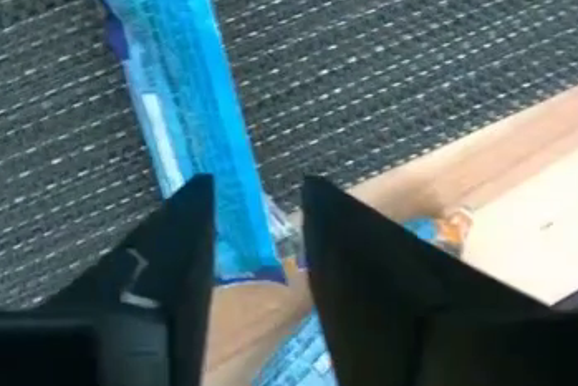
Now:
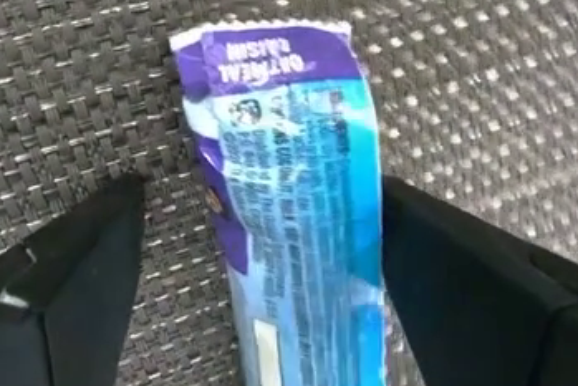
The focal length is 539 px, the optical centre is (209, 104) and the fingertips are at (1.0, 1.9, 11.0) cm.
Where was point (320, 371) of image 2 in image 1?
[191, 118]
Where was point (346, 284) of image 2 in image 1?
[191, 37]
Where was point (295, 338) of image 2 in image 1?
[169, 96]
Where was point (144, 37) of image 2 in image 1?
out of view
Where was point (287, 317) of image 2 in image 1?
[160, 79]
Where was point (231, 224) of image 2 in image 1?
[114, 24]
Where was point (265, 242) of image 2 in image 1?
[134, 23]
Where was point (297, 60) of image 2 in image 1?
out of view
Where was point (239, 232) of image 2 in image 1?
[119, 27]
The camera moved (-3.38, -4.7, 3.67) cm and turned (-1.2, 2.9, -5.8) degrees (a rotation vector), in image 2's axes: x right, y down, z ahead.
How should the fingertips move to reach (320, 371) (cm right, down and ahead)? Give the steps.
Match in image 1: (191, 118)
Lens distortion: small
Without the rotation = (191, 118) rotated by (1.2, -2.9, 5.8) degrees = (163, 103)
Shift in y = 103 - 371 = -268 px
Pixels from centre = 103 - 104 = -1 px
Depth = (focal length · move down - pixels from centre · move ahead) / shift = (539 · (-4.7) - (-1) · 3.67) / (-268) = (-2533.3 - (-3.67)) / (-268) = -2529.63 / (-268) = 9.4 cm
Right of the camera = (x - centre x) · depth / focal length = (320 - 209) · 9.4 / 539 = 1.9 cm
Down from the camera = (y - centre y) · depth / focal length = (371 - 104) · 9.4 / 539 = 4.7 cm
From the fingertips = (right, down, depth) - fingertips = (1.9, 4.7, 9.4) - (1.0, 1.9, 11.0) = (0.9, 2.8, -1.6) cm
Is that point where the fingertips would close? no
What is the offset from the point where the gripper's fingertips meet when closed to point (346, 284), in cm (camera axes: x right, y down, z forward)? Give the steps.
Match in image 1: (191, 37)
Lens distortion: small
Without the rotation = (191, 37) rotated by (1.2, -2.9, 5.8) degrees = (171, 22)
Shift in y = 22 - 284 = -262 px
Pixels from centre = 22 - 104 = -82 px
Depth = (focal length · move down - pixels from centre · move ahead) / shift = (539 · (-4.7) - (-82) · 3.67) / (-262) = (-2533.3 - (-300.94)) / (-262) = -2232.36 / (-262) = 8.5 cm
Right of the camera = (x - centre x) · depth / focal length = (346 - 209) · 8.5 / 539 = 2.2 cm
Down from the camera = (y - centre y) · depth / focal length = (284 - 104) · 8.5 / 539 = 2.8 cm
From the fingertips = (right, down, depth) - fingertips = (2.2, 2.8, 8.5) - (1.0, 1.9, 11.0) = (1.2, 0.9, -2.5) cm
Is that point where the fingertips would close? maybe
